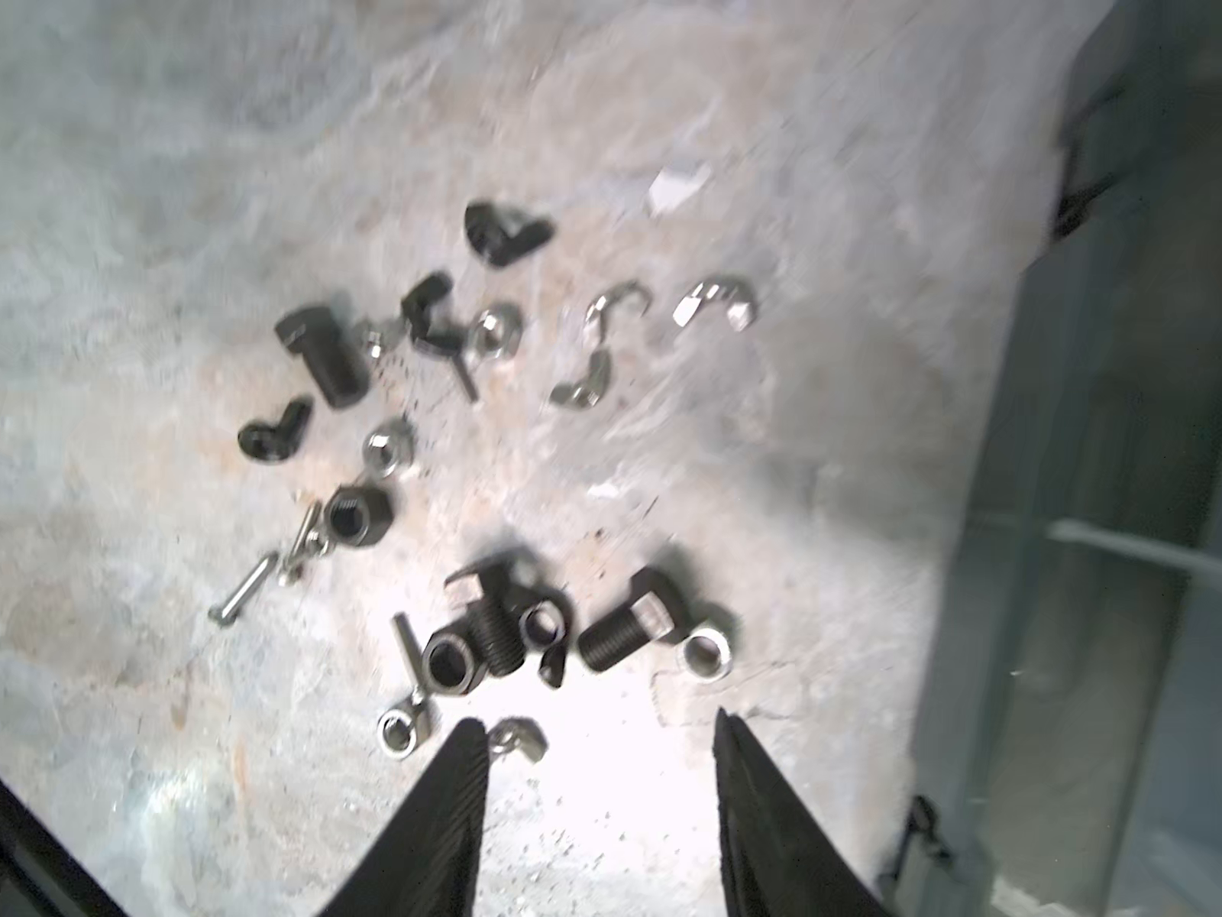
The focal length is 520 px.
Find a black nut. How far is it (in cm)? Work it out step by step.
Pixel: (358, 507)
Edge pixels: (321, 516), (392, 516)
Size in pixels = 392 - 321 = 71 px
Real size: about 3.1 cm
Depth = focal length * real size / size in pixels = 520 * 3.1 / 71 = 22.7 cm
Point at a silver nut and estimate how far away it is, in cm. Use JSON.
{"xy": [705, 654], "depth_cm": 19.1}
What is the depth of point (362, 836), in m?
0.221
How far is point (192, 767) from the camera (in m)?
0.245
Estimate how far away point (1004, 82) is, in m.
0.178
